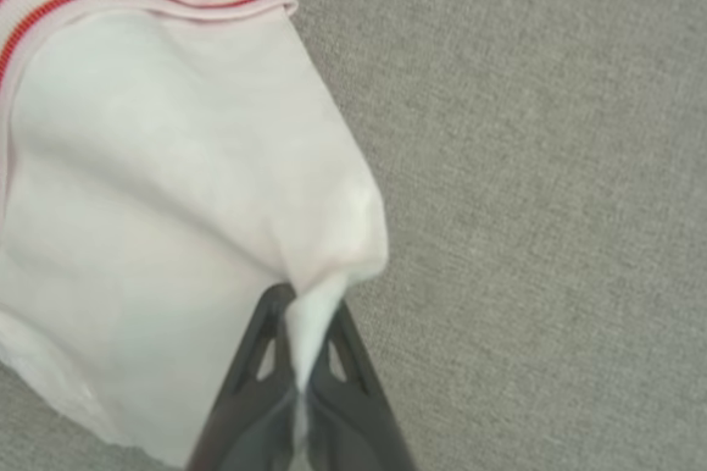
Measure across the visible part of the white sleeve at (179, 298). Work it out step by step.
True size ≈ 12.5 cm
Edges: (153, 457), (226, 24)
Size in pixels = √((226 − 153)² + (457 − 24)²) = 439 px
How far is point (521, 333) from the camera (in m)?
0.188
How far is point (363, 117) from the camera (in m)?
0.193
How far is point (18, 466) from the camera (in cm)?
17.2
